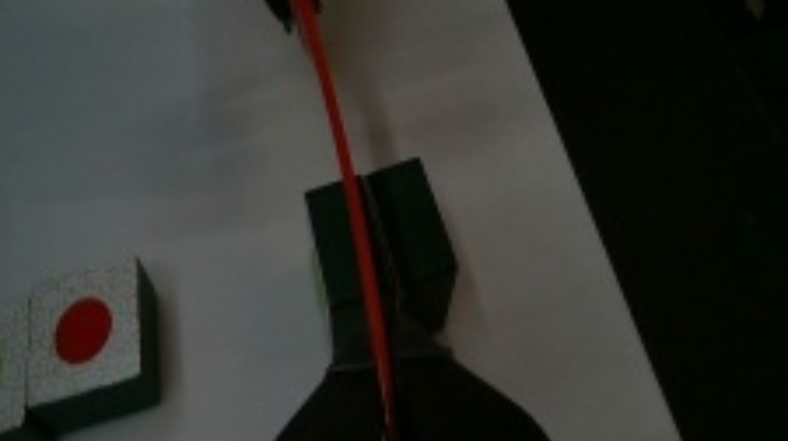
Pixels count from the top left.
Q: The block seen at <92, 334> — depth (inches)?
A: About 6.7 in.
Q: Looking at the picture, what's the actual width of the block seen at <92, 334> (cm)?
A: About 3.9 cm.
